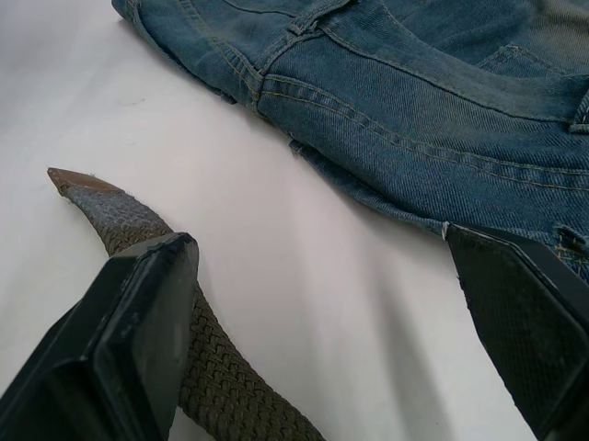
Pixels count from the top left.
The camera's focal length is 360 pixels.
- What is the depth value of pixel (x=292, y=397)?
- Somewhere near 12.8 cm.
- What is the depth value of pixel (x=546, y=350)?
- Somewhere near 6.3 cm.
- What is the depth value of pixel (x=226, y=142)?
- Somewhere near 22.3 cm.
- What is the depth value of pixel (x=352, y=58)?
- Somewhere near 21.2 cm.
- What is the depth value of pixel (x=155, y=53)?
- Somewhere near 31.0 cm.
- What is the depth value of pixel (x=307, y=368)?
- Somewhere near 13.3 cm.
